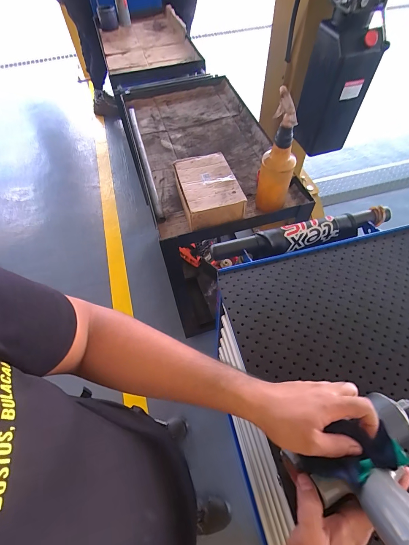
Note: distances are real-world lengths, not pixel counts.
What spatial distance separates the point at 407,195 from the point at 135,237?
6.260 feet

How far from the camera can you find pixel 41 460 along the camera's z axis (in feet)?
0.590

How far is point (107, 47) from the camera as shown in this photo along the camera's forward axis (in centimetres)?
164.9

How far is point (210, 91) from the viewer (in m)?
1.226

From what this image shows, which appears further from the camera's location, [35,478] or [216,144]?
[216,144]

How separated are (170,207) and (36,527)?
783 millimetres

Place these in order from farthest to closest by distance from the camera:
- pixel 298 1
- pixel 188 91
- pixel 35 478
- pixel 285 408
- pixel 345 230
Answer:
pixel 188 91, pixel 298 1, pixel 345 230, pixel 285 408, pixel 35 478

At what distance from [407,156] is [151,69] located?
81.97 inches

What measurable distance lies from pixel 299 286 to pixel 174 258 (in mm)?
1133

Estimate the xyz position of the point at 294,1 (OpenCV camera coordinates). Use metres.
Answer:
(0.312, -0.939, 0.965)

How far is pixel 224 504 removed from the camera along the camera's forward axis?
1.092 m

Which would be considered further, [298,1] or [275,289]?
[298,1]

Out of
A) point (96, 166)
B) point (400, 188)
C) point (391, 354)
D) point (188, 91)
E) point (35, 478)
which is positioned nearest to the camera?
point (35, 478)

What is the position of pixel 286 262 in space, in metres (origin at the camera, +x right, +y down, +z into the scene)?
(0.159, -0.019, 0.541)

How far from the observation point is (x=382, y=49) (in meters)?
0.876

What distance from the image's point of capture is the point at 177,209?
84.9 centimetres

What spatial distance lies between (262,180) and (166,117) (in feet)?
2.080

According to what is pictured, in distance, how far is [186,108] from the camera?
1181mm

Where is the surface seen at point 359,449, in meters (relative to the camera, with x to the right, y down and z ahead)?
(0.170, 0.194, 0.306)

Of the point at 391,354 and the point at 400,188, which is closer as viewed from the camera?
the point at 391,354

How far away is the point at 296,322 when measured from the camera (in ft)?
1.508

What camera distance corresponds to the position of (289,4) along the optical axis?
3.254 ft

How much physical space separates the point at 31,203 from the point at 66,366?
7.086ft
